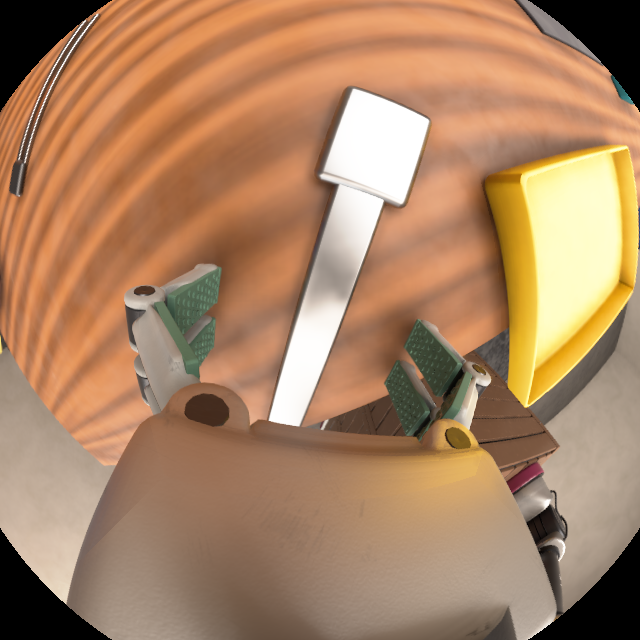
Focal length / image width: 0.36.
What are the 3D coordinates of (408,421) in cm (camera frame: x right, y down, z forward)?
(4.8, 5.5, 10.9)

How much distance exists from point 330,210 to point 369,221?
0.02 meters

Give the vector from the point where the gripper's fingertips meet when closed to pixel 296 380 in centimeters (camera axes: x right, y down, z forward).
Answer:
(-1.1, 3.2, 1.6)

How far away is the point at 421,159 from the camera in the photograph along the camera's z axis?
0.09m

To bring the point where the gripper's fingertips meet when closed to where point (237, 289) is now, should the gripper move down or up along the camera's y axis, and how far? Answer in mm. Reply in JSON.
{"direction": "up", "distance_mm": 25}

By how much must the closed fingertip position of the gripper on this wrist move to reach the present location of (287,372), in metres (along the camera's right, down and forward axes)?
(-0.017, 0.026, 0.013)

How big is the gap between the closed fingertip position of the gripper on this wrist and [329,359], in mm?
28

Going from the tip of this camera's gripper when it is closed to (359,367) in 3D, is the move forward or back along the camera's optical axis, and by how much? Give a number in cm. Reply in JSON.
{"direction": "forward", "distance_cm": 2.3}

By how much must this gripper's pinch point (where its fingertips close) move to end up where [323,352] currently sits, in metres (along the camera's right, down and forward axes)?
(0.006, 0.012, 0.007)

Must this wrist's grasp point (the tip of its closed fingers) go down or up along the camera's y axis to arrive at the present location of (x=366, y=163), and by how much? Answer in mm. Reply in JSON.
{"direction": "up", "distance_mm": 82}

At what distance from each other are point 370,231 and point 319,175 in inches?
1.47

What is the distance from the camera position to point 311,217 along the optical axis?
11.0 centimetres

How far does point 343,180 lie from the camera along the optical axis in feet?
0.31

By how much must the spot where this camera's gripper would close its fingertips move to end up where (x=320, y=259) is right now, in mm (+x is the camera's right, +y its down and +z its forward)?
(4, -38, -17)

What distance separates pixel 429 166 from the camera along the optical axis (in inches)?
3.82

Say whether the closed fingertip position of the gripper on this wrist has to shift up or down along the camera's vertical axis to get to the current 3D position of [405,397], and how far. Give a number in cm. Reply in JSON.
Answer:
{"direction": "down", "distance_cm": 3.6}

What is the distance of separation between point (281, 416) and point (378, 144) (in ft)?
0.60

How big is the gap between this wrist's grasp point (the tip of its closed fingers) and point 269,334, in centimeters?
2.9

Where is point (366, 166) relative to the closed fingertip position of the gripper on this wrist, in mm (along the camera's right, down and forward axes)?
(26, -80, -38)

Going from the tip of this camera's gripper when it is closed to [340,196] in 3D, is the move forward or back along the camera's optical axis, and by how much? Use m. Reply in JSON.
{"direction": "back", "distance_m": 0.030}
